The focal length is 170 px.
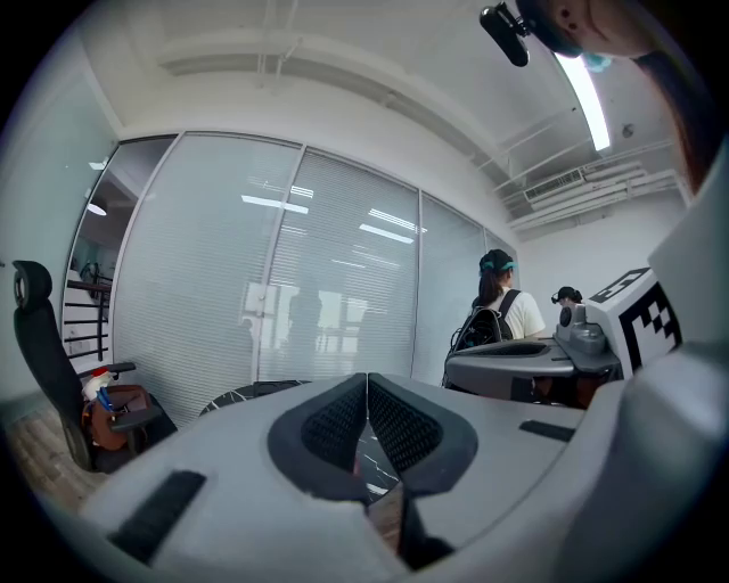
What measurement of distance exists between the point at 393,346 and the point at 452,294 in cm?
79.5

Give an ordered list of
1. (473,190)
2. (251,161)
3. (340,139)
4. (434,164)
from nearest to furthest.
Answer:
(251,161), (340,139), (434,164), (473,190)

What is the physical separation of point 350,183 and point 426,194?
81.9 centimetres

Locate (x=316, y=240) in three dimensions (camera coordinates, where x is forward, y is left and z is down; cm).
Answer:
(107.7, 32.4, -32.2)

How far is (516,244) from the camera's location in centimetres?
243.5

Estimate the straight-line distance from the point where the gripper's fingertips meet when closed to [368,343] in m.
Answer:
1.083

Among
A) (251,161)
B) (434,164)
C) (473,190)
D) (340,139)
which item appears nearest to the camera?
(251,161)

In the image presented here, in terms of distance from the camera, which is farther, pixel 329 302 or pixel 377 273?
pixel 377 273

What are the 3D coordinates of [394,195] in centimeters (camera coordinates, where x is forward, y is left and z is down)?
(139.4, -25.7, -83.8)

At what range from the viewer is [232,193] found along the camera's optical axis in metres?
0.868

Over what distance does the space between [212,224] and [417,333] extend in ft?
5.322

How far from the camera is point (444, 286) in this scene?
1.499 meters

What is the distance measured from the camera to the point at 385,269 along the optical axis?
1263 mm

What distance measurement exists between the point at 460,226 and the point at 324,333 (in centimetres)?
180.6

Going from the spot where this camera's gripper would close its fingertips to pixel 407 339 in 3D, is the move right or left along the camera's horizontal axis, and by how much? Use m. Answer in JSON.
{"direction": "right", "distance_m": 0.313}

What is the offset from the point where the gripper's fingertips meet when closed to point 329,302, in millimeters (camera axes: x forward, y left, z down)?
(961, 235, 26)

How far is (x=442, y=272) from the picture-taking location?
1.503 metres

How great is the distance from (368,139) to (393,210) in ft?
2.684

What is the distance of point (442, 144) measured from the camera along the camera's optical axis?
6.163 feet

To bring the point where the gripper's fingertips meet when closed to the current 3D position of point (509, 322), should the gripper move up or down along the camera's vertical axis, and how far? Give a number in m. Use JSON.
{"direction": "down", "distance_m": 0.092}

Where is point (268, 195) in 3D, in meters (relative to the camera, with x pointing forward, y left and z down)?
(0.965, 0.645, -0.629)

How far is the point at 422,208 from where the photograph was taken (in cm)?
149.0

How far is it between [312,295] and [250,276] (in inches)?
15.42

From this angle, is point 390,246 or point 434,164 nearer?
point 390,246

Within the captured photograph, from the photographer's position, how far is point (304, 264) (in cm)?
103.2

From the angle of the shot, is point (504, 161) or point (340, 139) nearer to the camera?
point (340, 139)

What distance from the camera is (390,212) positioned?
1.346 meters
